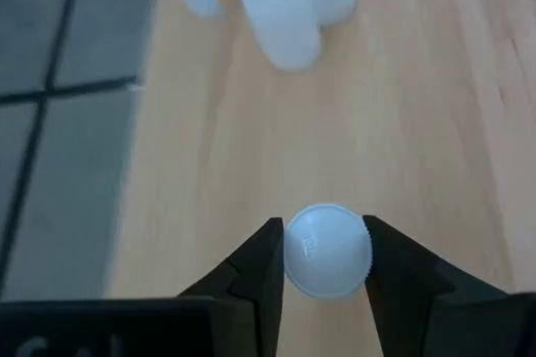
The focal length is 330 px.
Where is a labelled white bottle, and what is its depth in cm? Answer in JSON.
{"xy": [279, 7], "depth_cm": 15.9}
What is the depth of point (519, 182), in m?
0.280
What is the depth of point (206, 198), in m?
0.179
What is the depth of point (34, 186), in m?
1.396
